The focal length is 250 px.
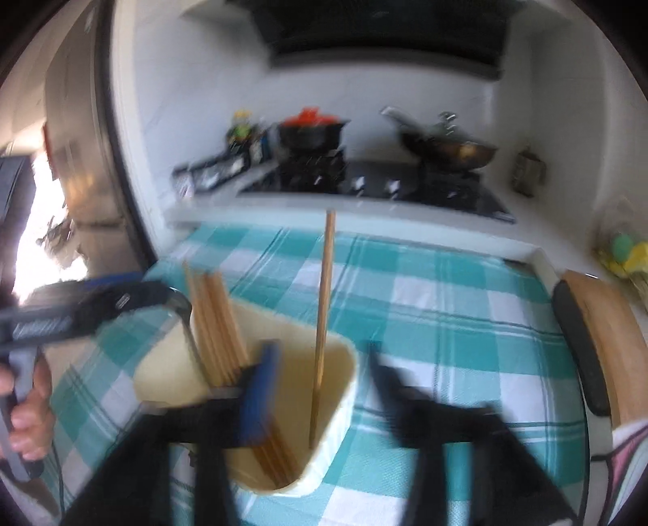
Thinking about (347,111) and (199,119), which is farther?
(347,111)

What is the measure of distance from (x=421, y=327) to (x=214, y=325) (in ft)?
0.911

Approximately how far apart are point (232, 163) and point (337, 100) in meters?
0.495

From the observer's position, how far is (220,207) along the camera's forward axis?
0.609m

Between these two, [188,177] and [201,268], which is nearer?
[201,268]

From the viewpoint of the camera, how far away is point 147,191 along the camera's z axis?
585 mm

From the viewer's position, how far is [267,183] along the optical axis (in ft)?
2.350

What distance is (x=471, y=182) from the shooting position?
1.890 feet

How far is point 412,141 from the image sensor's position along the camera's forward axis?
56.2 cm

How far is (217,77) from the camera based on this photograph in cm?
69.7

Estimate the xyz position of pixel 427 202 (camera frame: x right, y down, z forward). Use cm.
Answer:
(26.6, -19.1, 55.3)

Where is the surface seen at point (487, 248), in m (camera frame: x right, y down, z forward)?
(0.362, -0.067, 0.448)

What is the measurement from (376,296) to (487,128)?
0.906 m

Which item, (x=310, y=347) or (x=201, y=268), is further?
(x=201, y=268)

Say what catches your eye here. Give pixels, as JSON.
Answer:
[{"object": "bin", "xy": [335, 409]}, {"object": "single chopstick", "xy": [321, 323]}, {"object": "wooden cutting board", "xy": [603, 344]}]

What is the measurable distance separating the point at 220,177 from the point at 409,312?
2.472ft

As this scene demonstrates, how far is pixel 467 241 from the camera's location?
1.500ft

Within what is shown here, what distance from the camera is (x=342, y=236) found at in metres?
0.534
